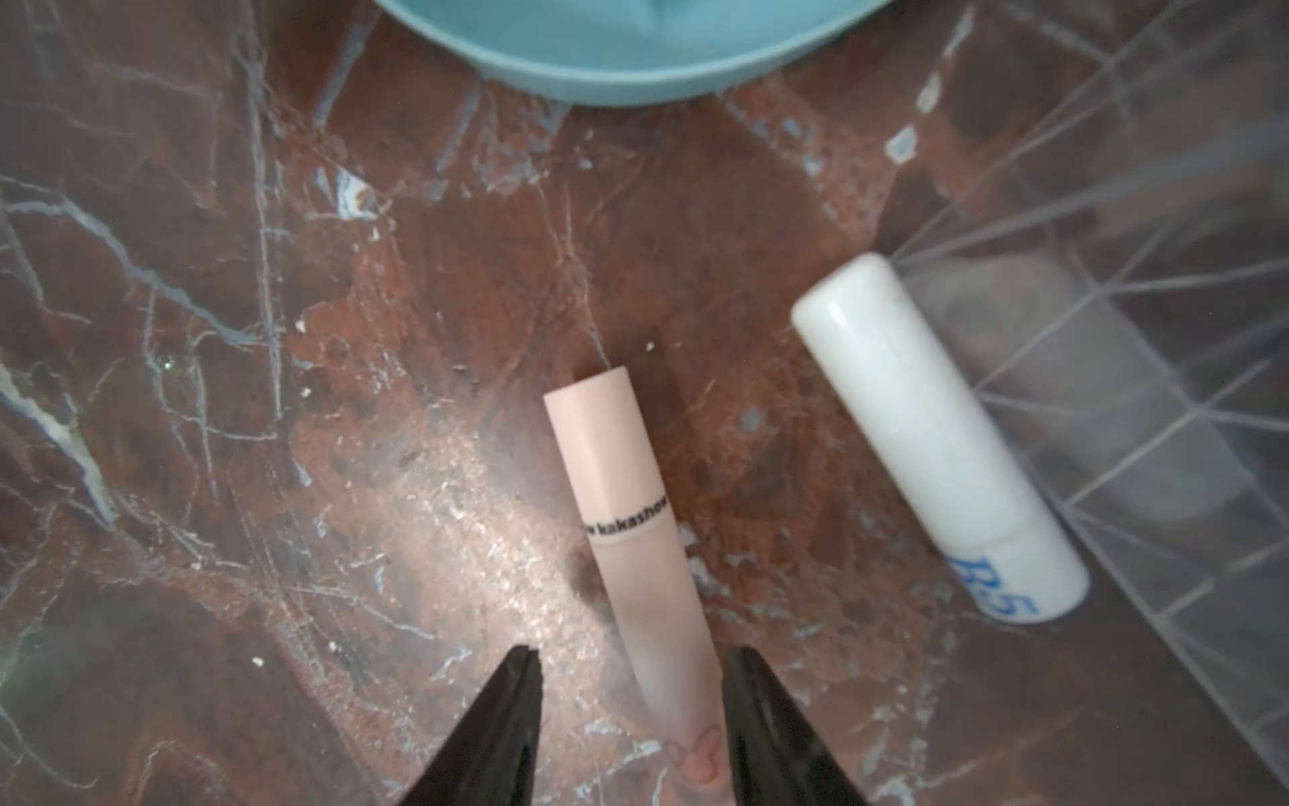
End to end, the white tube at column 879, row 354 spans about 6.9cm.
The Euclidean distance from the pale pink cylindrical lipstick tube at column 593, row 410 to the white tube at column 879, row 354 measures 5.3cm.
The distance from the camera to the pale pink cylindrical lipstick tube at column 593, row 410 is 9.0cm.
